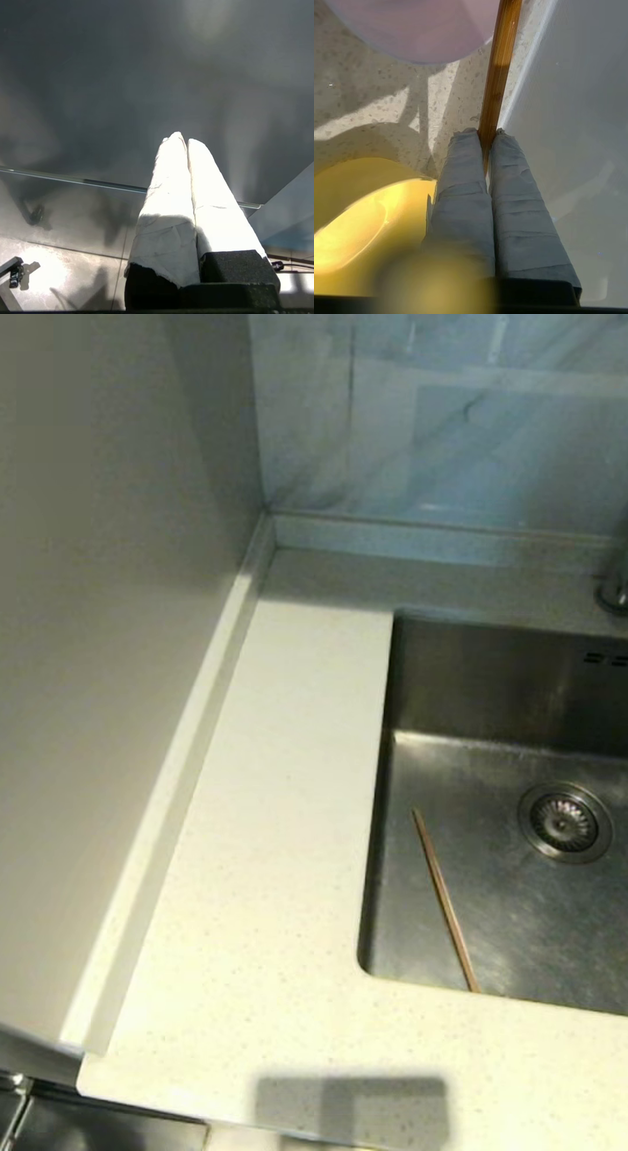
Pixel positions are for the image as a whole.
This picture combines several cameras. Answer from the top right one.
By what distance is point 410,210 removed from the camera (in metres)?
0.229

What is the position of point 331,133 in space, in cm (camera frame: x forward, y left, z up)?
(15.9, 8.0, 1.3)

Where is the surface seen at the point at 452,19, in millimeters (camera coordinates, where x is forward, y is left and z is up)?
(137, 9, 66)

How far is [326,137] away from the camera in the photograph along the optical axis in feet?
0.517

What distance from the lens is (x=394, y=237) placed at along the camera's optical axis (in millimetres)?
233

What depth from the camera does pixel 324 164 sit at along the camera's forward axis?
165 mm

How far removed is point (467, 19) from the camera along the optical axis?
0.139m

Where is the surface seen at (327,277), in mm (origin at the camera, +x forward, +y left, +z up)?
(206, 107, -89)

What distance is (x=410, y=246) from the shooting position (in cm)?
23.2

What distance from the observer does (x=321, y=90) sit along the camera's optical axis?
14.4 centimetres

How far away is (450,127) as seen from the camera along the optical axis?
22.4cm

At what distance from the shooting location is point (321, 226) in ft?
0.425
